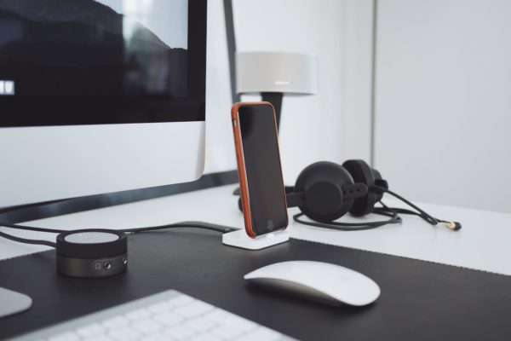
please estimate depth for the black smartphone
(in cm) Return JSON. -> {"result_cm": 80.2}
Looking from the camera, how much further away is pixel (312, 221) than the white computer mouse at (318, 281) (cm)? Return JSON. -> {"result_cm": 30.8}
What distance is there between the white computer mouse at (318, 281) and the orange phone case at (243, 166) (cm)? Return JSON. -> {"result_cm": 17.2}
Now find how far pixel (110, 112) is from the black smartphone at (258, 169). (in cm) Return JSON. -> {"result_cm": 16.7}
